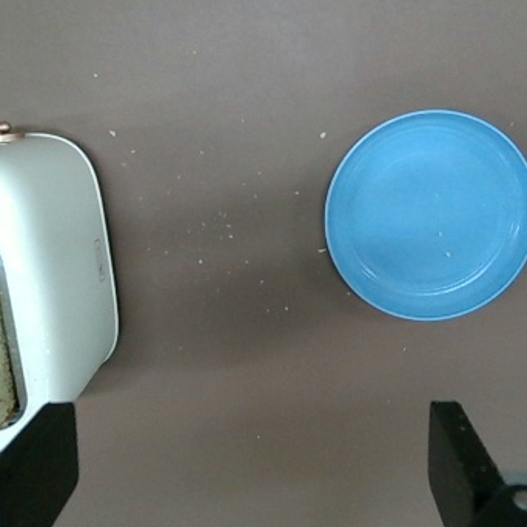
Q: With a reach of 200 millimetres from the fingertips, would the gripper be able to touch the toaster without moving the arm?
a. Yes
b. No
A: b
Q: what side of the blue plate @ [433, 193] is the gripper on, horizontally speaking, in this image?
a. left
b. right
A: a
Q: If the gripper has to reach the blue plate @ [433, 193], which way should it move vertically in the image, up or down?
a. down
b. up
A: b
Q: moving the gripper 300 millimetres forward: do the fingertips end up short of the blue plate @ [433, 193]?
a. Yes
b. No
A: a
